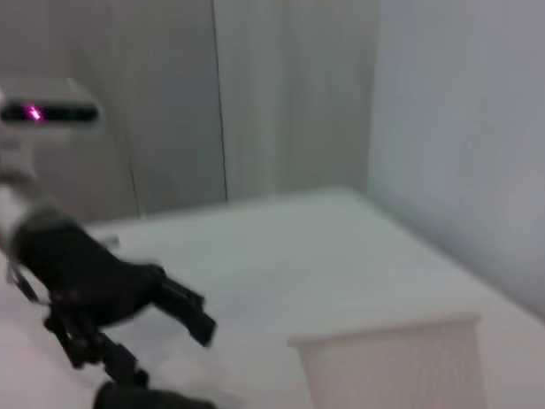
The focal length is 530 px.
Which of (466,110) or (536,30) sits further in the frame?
(466,110)

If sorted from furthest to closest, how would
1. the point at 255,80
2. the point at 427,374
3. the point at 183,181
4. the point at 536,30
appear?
the point at 183,181 → the point at 255,80 → the point at 536,30 → the point at 427,374

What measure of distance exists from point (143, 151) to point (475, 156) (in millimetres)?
1395

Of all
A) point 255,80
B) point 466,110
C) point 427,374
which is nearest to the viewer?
point 427,374

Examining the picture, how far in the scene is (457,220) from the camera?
696 millimetres

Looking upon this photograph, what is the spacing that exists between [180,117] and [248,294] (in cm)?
139.8

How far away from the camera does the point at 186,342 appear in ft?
1.635

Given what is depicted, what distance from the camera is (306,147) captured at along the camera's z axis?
135.2cm

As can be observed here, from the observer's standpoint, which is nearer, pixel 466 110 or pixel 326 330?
pixel 326 330

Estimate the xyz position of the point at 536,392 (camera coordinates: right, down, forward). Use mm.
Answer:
(217, 155, 440)

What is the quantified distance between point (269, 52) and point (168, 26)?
471 millimetres

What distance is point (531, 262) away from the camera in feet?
1.970

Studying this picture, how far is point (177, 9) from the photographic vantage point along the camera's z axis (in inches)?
68.22

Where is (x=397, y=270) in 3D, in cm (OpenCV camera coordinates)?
(14.3, 7.6, 61.2)

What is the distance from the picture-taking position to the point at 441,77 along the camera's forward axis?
68.0 centimetres

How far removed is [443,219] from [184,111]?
131.8cm

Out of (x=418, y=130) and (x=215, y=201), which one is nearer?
(x=418, y=130)

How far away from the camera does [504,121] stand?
0.601 m

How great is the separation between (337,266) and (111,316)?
32.3cm

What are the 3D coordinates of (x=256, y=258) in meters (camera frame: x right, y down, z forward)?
(-0.019, 0.065, 0.636)

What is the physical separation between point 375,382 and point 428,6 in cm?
47.4

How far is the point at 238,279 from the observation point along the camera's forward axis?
0.596 metres

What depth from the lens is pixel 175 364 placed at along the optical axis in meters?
0.471
